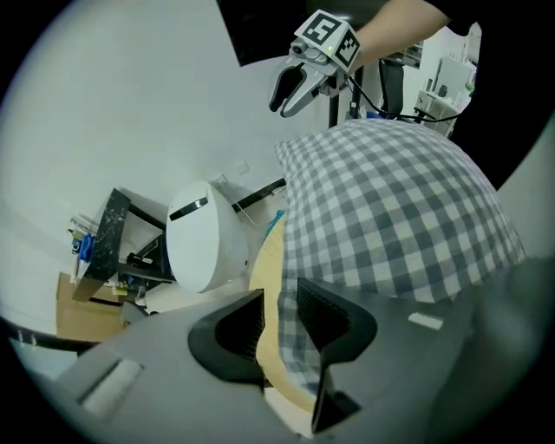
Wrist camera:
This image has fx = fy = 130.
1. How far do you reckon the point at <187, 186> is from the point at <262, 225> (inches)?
25.6
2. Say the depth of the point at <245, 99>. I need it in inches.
21.9
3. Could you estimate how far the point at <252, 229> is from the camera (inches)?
44.0
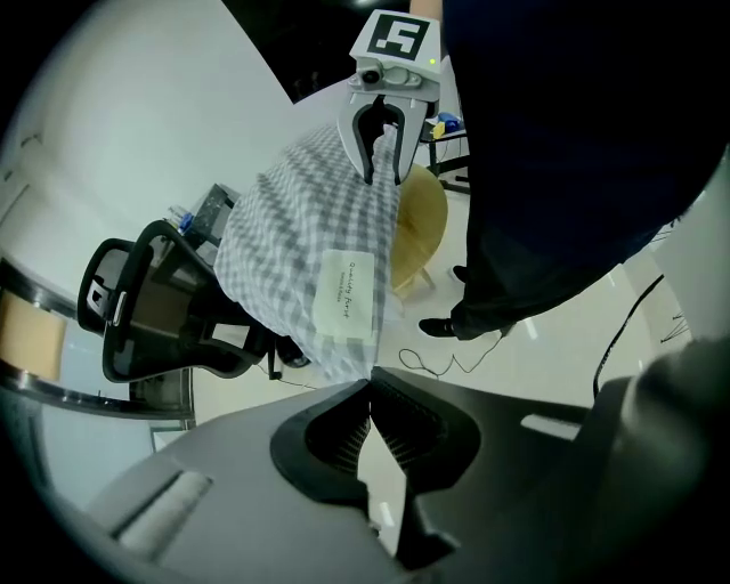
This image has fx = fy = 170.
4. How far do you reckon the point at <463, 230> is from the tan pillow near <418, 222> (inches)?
37.2
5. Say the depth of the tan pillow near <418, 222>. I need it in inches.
15.4
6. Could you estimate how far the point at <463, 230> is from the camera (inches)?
43.6
